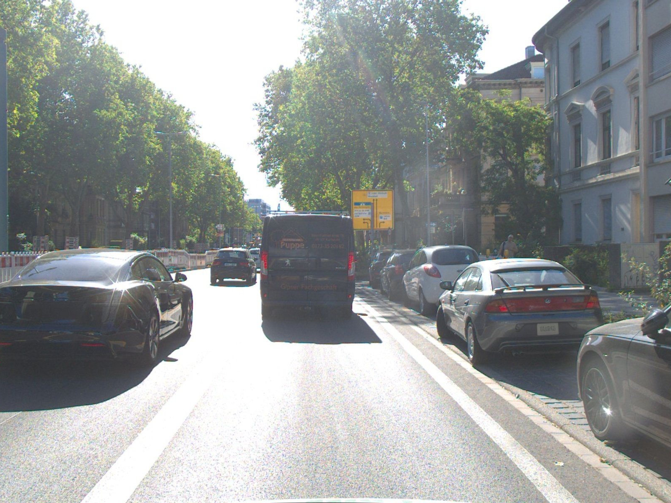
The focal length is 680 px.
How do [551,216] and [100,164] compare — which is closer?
[551,216]

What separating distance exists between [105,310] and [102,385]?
2.58ft

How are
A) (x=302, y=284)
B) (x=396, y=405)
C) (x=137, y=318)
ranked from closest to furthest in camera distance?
(x=396, y=405), (x=137, y=318), (x=302, y=284)

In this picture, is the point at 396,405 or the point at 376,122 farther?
the point at 376,122

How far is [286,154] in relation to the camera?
193 ft

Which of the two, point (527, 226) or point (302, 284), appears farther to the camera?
point (527, 226)

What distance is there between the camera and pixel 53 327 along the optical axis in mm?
7321

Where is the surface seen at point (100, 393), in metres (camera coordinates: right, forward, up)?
(-2.46, 7.04, -1.41)

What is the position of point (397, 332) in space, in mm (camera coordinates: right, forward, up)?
(1150, 12541, -1426)

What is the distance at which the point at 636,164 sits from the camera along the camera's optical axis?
92.3ft

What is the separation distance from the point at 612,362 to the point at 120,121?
5272cm

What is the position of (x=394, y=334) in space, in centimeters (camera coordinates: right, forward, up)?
(104, 1218, -142)

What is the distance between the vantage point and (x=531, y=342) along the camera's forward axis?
27.9ft

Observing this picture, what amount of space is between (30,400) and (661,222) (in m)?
23.6

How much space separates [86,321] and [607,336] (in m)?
5.23

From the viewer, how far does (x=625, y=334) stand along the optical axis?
5.20 m

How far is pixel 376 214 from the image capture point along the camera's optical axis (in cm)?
5441

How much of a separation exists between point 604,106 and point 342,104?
12.6 metres

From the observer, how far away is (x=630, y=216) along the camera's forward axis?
93.8 feet

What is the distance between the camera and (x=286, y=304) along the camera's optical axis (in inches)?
543

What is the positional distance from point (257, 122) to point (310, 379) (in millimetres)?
51085

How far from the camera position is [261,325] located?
13.3m

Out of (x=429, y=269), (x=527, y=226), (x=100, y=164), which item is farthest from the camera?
(x=100, y=164)
